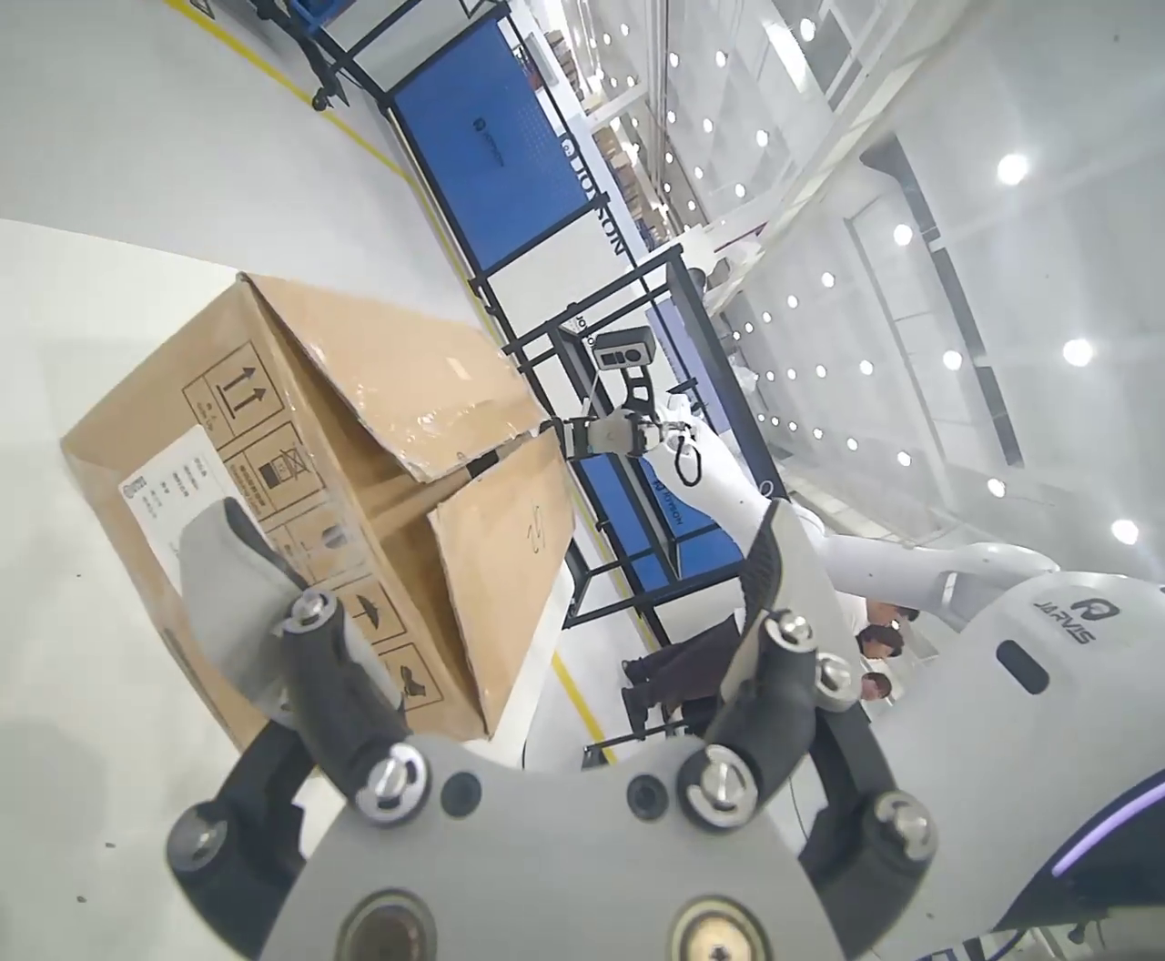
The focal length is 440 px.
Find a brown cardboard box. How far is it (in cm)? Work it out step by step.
Pixel: (346, 419)
Endpoints: (216, 298), (479, 735)
Size in pixels = √((479 − 216)² + (735 − 298)²) = 510 px
Physical size ≈ 22.9 cm
Distance = focal length × physical size / size in pixels = 440 × 22.9 / 510 = 19.8 cm
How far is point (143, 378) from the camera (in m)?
0.194
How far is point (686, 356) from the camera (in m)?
3.163
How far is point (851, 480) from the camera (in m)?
5.963
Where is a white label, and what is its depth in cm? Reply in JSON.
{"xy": [184, 479], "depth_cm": 20.1}
